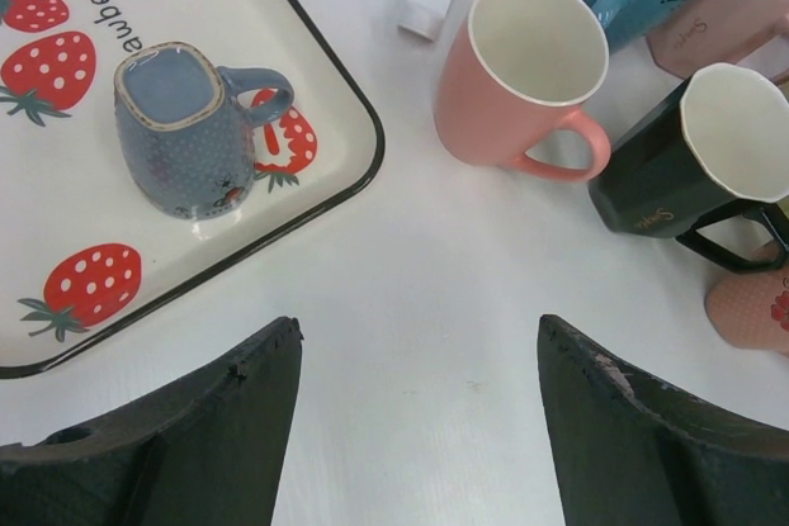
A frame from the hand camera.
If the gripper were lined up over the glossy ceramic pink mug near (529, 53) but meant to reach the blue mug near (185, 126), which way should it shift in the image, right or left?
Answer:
Left.
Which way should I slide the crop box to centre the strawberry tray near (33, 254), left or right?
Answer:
Left.
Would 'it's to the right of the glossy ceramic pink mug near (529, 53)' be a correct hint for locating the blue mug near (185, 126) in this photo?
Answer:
No.
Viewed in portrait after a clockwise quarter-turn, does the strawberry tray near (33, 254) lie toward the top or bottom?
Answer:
Top.
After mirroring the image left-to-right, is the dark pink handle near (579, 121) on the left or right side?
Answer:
Left.
